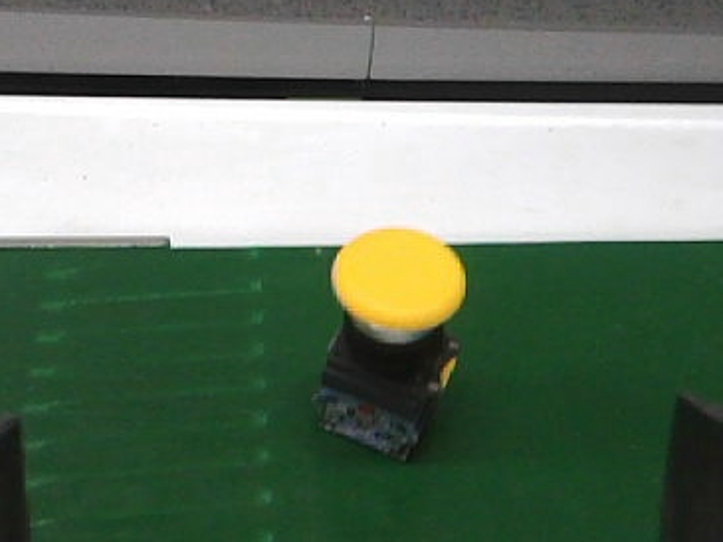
Hey, which is nearer the camera, the point at x=20, y=535 or the point at x=462, y=343?
Answer: the point at x=20, y=535
Along the viewing direction, how far away is the point at x=603, y=186? A rough figure will do. Don't use digits.
Answer: five hundred twenty-nine millimetres
Which one's nearer, the point at x=68, y=163 or the point at x=611, y=99?
Answer: the point at x=68, y=163
So which is further, the point at x=329, y=125 or the point at x=488, y=277?
Answer: the point at x=329, y=125
